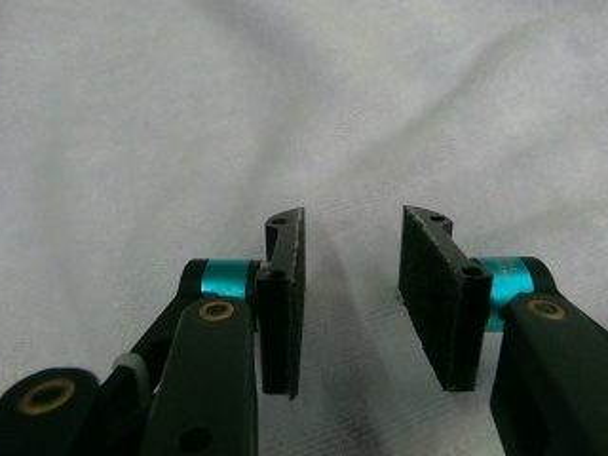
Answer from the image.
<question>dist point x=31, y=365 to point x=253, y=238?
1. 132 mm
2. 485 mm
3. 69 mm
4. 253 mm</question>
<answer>3</answer>
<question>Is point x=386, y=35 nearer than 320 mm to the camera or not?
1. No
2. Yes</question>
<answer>2</answer>
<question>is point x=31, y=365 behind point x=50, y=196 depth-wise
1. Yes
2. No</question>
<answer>2</answer>
